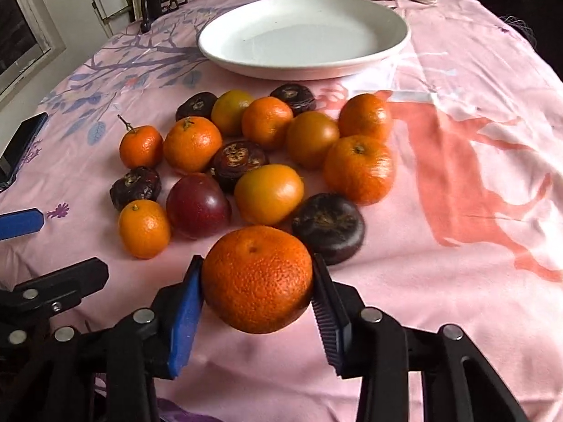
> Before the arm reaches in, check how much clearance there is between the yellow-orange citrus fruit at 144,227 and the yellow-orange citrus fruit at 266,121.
78 millimeters
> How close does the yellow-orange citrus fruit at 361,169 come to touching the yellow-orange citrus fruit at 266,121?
43 millimeters
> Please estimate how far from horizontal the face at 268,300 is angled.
36°
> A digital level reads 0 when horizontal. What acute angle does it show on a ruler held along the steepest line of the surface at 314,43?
2°
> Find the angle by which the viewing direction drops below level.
55°
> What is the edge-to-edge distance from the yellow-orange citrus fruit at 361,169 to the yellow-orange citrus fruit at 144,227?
95 millimeters
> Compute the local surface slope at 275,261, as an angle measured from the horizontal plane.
18°
